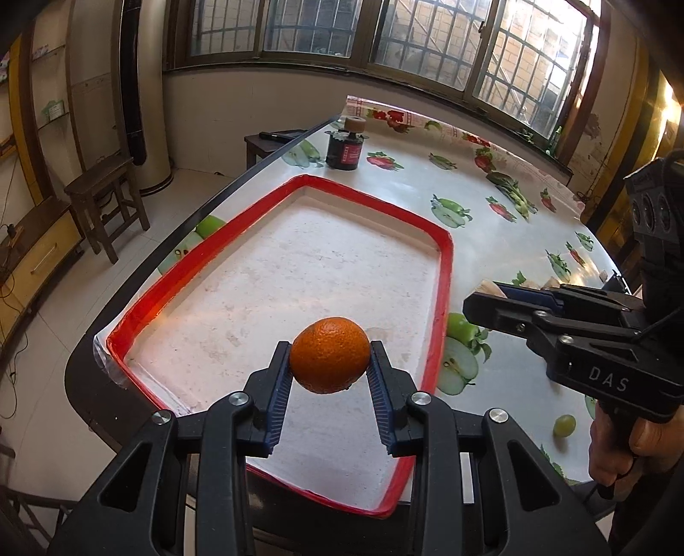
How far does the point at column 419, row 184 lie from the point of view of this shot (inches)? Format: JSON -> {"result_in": 17.3}
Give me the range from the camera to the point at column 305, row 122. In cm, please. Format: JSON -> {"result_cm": 136.1}
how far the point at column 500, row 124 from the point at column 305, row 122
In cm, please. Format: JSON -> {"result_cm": 112.5}
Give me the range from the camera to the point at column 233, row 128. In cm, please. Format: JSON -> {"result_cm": 147.5}
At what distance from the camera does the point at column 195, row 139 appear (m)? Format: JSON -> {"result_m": 1.570}
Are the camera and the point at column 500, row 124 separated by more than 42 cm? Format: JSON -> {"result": true}
